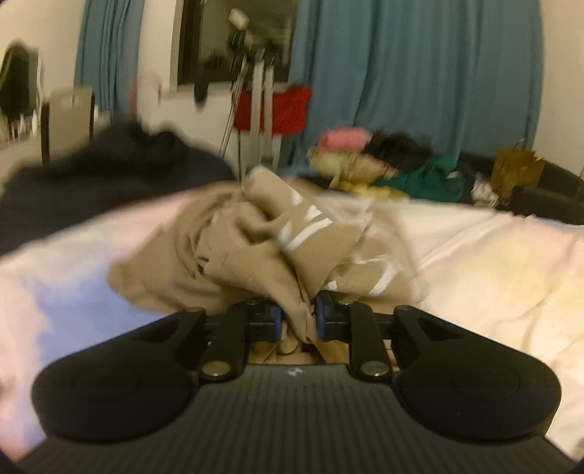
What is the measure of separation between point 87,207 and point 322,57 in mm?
1209

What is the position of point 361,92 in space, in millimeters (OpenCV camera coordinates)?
(320, -671, 1197)

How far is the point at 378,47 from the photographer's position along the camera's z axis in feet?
3.593

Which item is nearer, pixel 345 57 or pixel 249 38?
pixel 249 38

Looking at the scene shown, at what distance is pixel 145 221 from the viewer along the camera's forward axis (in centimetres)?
33.4

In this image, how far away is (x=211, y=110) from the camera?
1.365m

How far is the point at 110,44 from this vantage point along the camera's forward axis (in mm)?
1036

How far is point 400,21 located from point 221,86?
3.390 ft

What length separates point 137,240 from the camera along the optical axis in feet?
0.986

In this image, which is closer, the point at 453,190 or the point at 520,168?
the point at 453,190

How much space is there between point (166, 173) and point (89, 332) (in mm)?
276

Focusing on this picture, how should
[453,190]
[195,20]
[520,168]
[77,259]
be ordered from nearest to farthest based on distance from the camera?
[77,259], [453,190], [520,168], [195,20]

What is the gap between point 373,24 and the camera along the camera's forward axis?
1055 mm

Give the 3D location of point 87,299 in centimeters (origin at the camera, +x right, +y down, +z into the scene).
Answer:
(-21.1, 7.2, 20.7)

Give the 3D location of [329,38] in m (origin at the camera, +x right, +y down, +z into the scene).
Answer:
(0.155, -0.914, 1.073)

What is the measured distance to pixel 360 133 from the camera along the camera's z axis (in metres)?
1.201

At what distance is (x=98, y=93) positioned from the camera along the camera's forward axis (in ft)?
3.797

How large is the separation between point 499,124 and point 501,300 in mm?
1602

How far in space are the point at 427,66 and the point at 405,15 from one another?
310 mm

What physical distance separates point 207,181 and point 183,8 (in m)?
1.473

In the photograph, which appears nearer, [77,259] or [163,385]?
[163,385]

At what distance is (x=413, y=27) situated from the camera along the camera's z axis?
1030 millimetres

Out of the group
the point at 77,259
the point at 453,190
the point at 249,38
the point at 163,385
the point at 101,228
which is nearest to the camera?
the point at 163,385
